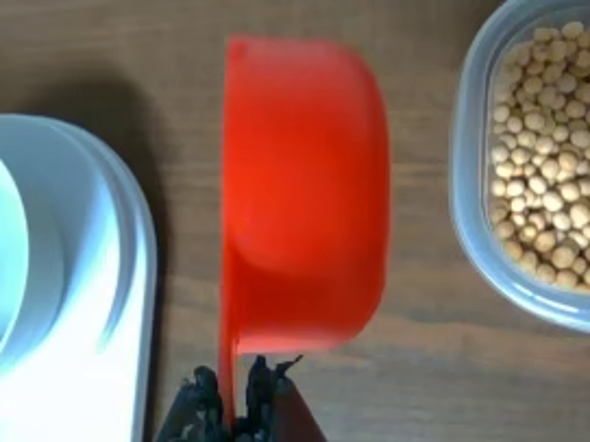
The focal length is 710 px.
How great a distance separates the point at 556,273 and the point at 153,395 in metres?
0.184

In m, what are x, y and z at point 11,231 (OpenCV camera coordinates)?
(-0.130, 0.005, 0.313)

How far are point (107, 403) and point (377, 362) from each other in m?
0.119

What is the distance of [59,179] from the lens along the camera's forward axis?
0.313m

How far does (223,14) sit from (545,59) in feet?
0.540

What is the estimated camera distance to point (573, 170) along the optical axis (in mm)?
248

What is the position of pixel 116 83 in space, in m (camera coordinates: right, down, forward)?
(-0.094, -0.072, 0.360)

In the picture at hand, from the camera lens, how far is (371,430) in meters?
0.303

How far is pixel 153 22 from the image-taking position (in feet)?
1.183

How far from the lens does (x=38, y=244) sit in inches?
10.72

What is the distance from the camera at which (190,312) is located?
330 mm

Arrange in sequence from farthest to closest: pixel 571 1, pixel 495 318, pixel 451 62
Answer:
pixel 451 62, pixel 495 318, pixel 571 1

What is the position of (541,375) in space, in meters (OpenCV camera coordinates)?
(0.095, 0.060, 0.291)

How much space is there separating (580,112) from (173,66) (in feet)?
0.636

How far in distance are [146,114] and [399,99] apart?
0.126 m

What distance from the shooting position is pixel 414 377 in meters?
0.302

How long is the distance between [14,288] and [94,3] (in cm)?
16.4

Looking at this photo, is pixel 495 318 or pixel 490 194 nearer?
pixel 490 194

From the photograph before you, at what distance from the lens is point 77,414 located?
311mm

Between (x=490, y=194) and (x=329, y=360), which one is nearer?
(x=490, y=194)

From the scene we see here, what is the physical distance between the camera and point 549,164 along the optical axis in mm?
249

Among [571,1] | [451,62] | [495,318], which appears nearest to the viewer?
[571,1]
